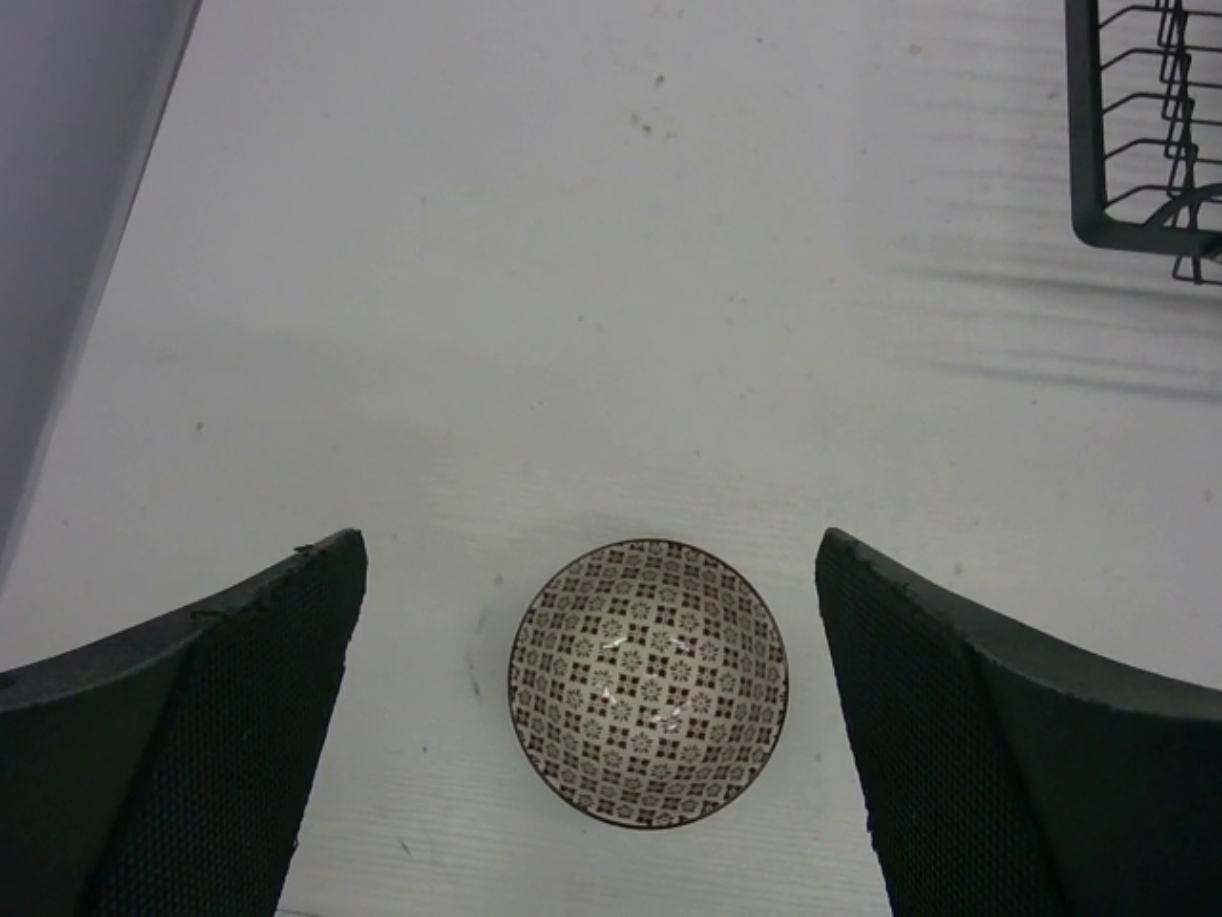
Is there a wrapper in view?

No

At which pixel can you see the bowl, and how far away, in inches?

(x=648, y=682), 14.0in

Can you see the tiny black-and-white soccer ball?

No

